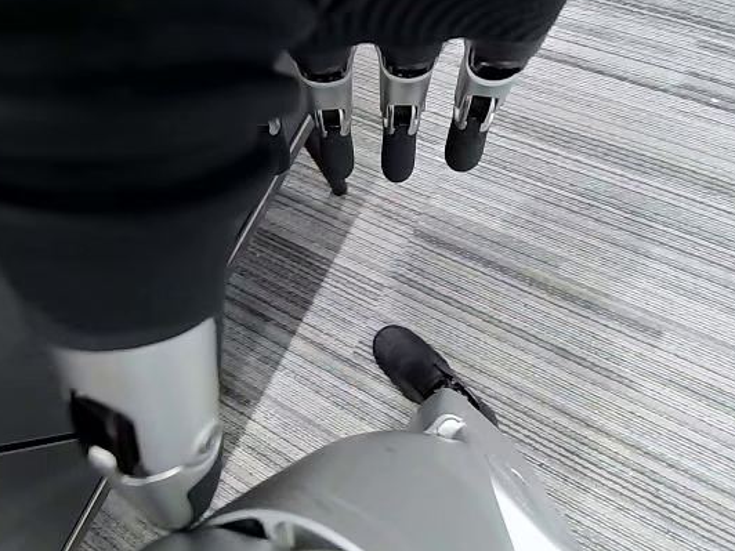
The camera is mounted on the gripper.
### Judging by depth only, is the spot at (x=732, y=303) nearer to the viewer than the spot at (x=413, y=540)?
No

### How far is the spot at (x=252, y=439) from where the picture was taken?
22.2 inches

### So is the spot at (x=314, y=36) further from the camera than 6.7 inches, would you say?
No

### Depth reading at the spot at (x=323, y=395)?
22.2 inches

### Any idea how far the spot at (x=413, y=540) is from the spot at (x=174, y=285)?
3.4 inches

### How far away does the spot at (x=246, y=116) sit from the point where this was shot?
2.2 inches

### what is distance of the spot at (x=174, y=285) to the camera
2.4 inches

